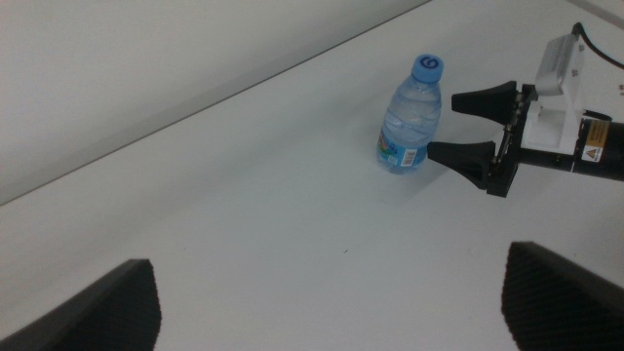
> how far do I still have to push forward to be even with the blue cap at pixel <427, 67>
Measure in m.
0.365 metres
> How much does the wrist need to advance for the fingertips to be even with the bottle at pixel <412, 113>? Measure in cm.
38.6 centimetres
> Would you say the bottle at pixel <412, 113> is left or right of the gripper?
right
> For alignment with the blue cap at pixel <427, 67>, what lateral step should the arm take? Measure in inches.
right 4.6 inches
